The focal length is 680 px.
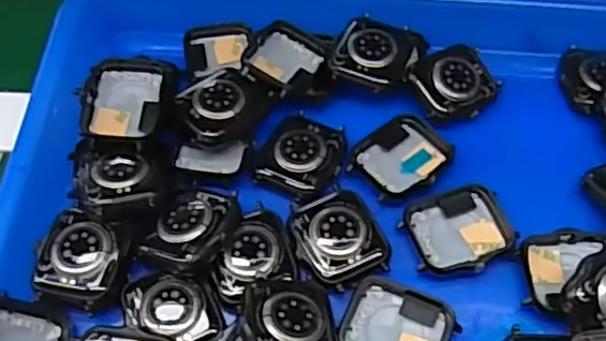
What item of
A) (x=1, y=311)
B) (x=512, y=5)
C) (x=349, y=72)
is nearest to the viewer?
(x=1, y=311)

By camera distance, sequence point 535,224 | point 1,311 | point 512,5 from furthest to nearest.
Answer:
1. point 512,5
2. point 535,224
3. point 1,311

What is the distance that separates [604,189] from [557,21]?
0.395 ft

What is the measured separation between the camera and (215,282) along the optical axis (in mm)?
283

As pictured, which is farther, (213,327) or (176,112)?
(176,112)

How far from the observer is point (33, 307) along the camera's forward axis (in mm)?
274

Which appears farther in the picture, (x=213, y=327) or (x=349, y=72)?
(x=349, y=72)

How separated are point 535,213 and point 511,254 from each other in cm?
2.3

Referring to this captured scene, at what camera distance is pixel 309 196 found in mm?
307

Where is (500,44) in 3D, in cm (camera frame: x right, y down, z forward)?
(11.5, -7.3, 39.3)

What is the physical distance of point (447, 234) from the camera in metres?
0.299

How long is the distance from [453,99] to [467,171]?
0.039m

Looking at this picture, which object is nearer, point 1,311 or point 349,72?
point 1,311

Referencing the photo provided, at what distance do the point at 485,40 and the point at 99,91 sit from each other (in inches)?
8.68

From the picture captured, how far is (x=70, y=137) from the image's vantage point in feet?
1.059

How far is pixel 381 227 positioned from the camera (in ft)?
0.983

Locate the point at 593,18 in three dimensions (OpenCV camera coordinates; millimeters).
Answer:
(159, -83, 372)

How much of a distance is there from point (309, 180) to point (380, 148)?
40mm

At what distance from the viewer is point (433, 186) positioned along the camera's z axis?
0.306 metres

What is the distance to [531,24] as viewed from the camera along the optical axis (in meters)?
0.388

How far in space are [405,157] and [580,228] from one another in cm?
8.5

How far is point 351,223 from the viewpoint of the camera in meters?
0.292

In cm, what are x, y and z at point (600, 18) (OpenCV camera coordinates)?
(16.2, -8.2, 36.9)
